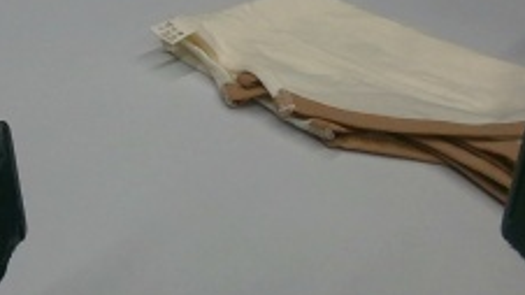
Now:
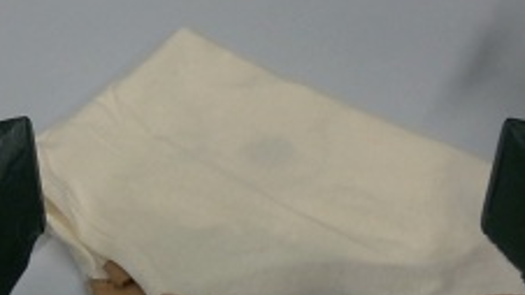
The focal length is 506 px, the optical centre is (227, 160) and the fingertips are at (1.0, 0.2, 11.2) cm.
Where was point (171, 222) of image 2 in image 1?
[287, 66]
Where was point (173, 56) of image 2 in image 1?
out of view
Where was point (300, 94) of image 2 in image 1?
[392, 25]
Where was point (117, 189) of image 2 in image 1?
[248, 45]
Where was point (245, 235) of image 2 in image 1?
[343, 79]
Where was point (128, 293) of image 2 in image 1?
[254, 92]
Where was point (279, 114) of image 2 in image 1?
[375, 33]
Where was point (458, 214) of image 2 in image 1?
[518, 95]
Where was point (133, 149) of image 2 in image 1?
[261, 31]
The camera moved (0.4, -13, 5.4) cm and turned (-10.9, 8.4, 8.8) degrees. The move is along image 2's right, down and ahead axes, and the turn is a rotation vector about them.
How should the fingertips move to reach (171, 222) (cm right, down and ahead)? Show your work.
Same point in image 1: (287, 66)
Lens distortion: small
With the camera's turn undone = (287, 66) rotated by (10.9, -8.4, -8.8) degrees = (190, -40)
Disparity in y = -40 - 222 = -262 px
Pixels from centre = -40 - 160 = -200 px
Depth = (focal length · move down - pixels from centre · move ahead) / disparity = (506 · (-13) - (-200) · 5.4) / (-262) = (-6578 - (-1080)) / (-262) = -5498 / (-262) = 21.0 cm
Right of the camera = (x - centre x) · depth / focal length = (171 - 227) · 21.0 / 506 = -2.3 cm
Down from the camera = (y - centre y) · depth / focal length = (222 - 160) · 21.0 / 506 = 2.6 cm
Offset = (right, down, depth) - fingertips = (-2.3, 2.6, 21.0) - (1.0, 0.2, 11.2) = (-3.3, 2.4, 9.8) cm
Between the fingers? no
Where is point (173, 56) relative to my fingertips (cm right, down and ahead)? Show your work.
Same point in image 1: out of view, so can't triangulate
Estimated depth ≈ 27.5 cm
Right of the camera = (x - centre x) · depth / focal length = (173 - 227) · 27.5 / 506 = -2.9 cm
Down from the camera = (y - centre y) · depth / focal length = (56 - 160) · 27.5 / 506 = -5.7 cm
Offset = (right, down, depth) - fingertips = (-2.9, -5.7, 27.5) - (1.0, 0.2, 11.2) = (-3.9, -5.9, 16.3) cm
Between the fingers? no
